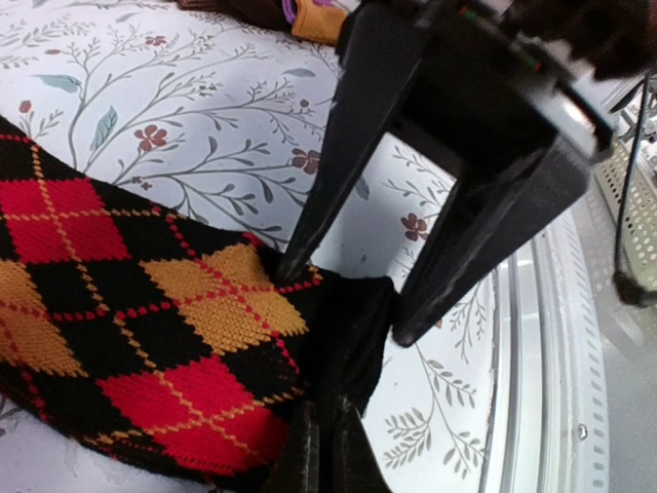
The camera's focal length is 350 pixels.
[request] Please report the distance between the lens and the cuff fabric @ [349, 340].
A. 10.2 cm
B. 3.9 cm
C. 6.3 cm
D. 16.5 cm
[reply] A
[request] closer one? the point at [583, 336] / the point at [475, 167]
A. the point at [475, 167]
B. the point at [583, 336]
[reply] A
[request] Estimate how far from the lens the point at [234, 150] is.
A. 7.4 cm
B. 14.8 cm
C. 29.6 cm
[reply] B
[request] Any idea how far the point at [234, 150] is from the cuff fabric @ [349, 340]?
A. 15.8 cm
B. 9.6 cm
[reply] B
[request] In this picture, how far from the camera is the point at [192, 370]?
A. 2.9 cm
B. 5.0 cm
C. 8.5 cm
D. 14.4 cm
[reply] C
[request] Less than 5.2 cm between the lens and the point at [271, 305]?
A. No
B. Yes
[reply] A
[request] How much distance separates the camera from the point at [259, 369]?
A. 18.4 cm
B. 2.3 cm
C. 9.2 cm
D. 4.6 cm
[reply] C
